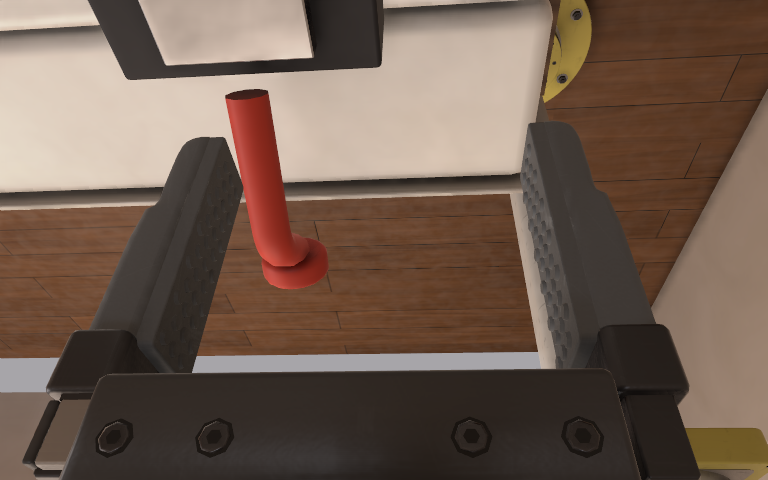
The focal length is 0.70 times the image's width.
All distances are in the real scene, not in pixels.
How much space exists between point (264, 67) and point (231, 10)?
31mm

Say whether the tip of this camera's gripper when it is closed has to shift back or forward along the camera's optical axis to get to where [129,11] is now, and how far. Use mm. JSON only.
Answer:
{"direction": "forward", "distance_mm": 79}

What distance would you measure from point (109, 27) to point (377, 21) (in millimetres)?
106

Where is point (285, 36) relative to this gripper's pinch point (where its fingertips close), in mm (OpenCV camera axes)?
(-35, -56, 74)

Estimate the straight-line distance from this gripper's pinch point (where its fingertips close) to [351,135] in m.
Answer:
0.215

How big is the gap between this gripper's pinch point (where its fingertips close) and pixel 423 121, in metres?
0.208

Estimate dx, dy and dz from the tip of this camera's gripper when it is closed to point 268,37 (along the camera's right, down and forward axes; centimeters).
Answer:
(-4.2, -5.6, 7.4)

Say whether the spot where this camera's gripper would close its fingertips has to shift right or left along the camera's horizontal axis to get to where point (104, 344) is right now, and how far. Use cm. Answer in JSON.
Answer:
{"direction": "left", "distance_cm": 4.3}

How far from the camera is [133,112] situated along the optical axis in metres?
0.330

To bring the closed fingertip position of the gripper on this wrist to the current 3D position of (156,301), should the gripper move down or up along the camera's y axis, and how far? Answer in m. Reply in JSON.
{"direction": "down", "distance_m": 0.031}

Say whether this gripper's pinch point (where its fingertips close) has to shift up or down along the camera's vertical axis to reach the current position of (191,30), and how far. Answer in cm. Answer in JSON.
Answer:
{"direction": "up", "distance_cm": 5.8}

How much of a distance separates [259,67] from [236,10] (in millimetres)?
31

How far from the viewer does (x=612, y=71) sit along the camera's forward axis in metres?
1.303

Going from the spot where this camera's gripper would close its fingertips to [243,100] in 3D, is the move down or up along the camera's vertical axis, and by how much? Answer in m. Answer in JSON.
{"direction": "up", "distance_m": 0.035}

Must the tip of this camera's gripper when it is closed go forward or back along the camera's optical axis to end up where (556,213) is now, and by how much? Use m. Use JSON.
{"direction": "back", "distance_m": 0.028}

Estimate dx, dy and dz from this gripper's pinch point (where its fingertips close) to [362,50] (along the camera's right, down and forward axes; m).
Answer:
(-0.007, -0.056, 0.088)

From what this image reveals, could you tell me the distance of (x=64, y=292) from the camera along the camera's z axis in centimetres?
207.5

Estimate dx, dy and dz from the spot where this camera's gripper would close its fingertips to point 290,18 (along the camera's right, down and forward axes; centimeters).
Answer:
(-3.2, -6.1, 6.9)

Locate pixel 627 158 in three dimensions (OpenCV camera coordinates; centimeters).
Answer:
(67.8, -22.7, 150.4)

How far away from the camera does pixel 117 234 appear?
5.933 feet
